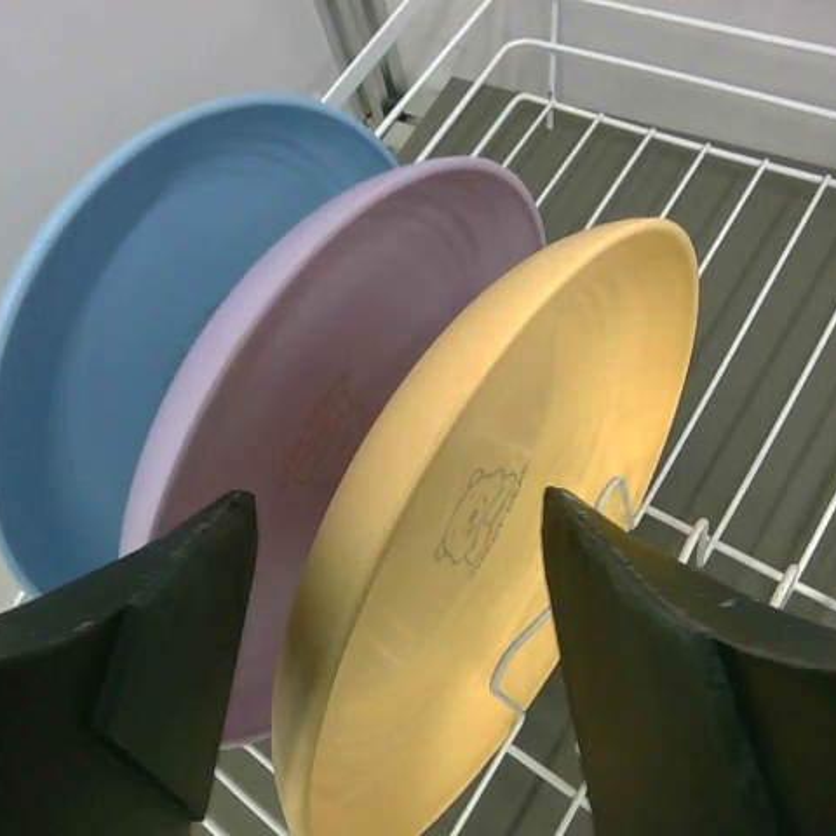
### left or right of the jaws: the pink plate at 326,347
To line up with the pink plate at 326,347, the gripper must shift left.

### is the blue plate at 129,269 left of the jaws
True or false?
true

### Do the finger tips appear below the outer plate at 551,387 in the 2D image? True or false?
True.

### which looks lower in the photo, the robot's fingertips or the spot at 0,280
The robot's fingertips are lower in the photo.

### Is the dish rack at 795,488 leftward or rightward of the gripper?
In this image, the dish rack at 795,488 sits on the gripper's right.

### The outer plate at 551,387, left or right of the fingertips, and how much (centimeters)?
Compared with the fingertips, the outer plate at 551,387 sits off to the side by 4.7 centimeters right.

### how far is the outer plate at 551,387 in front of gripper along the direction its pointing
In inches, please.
Along where the gripper points, the separation between its tips and the outer plate at 551,387 is 2.3 inches.

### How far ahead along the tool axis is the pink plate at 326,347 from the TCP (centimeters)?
Along the tool axis, the pink plate at 326,347 sits beyond the tool tip by 5.9 centimeters.

